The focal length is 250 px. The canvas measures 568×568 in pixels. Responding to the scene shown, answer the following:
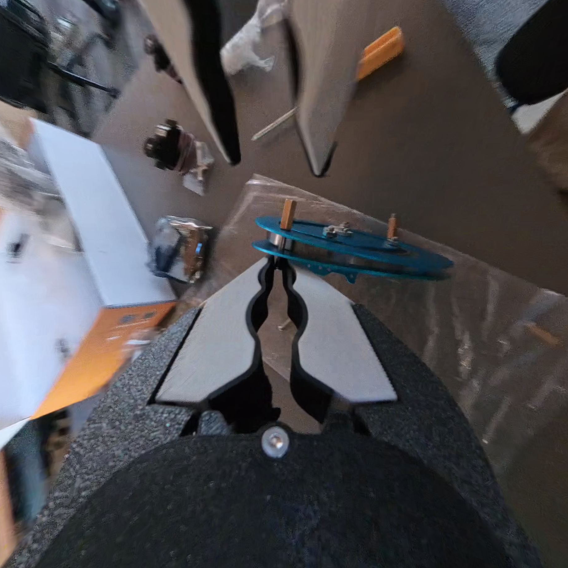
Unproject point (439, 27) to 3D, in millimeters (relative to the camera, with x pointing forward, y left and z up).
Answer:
(184, -115, 191)

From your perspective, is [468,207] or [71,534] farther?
[468,207]

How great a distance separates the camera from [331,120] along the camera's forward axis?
3.34 inches

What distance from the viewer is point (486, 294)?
0.178 metres

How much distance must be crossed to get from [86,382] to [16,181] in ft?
0.965

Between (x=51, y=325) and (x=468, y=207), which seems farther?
(x=51, y=325)

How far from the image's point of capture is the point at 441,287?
0.626ft

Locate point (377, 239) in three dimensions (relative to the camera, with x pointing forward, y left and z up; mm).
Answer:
(137, -51, 25)

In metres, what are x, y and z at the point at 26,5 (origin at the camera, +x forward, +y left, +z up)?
(1.277, 1.369, 1.483)

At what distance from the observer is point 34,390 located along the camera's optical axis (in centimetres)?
38.3

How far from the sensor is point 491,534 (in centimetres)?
4.2

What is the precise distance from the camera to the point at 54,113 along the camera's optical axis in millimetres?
1936

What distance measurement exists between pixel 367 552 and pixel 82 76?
2879 millimetres

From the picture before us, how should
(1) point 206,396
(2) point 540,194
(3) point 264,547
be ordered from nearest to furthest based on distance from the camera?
(3) point 264,547 < (1) point 206,396 < (2) point 540,194

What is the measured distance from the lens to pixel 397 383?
68 mm

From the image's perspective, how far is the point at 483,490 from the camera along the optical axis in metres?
0.050

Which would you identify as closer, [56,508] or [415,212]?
[56,508]

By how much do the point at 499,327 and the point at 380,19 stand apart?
258mm

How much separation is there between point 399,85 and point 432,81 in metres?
0.022

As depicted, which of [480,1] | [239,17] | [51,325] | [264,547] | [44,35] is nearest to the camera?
[264,547]

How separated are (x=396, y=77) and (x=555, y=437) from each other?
0.916 ft

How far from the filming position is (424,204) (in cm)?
19.3

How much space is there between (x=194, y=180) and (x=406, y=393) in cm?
32.1
